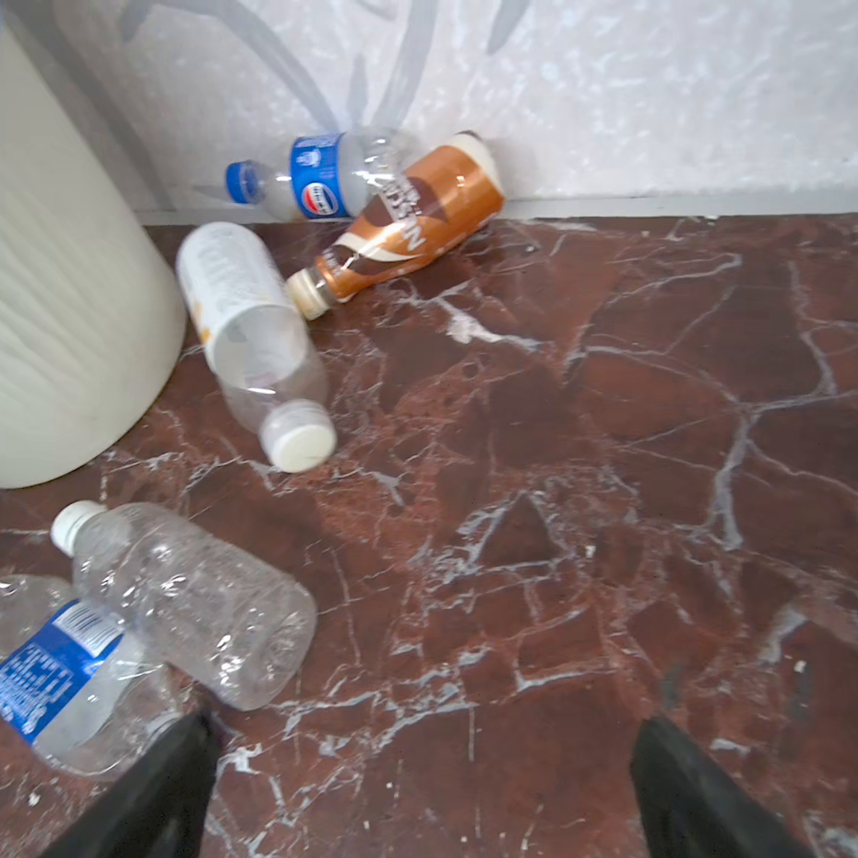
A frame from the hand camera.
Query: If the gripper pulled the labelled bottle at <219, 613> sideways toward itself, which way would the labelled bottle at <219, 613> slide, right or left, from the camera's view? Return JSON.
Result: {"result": "right"}
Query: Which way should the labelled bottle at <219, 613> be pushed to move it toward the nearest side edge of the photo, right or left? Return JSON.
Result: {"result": "left"}
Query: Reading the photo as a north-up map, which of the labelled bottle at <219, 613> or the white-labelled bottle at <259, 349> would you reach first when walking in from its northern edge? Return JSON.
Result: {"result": "the white-labelled bottle"}
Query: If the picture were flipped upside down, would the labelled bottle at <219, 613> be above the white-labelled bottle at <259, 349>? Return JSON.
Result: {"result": "yes"}
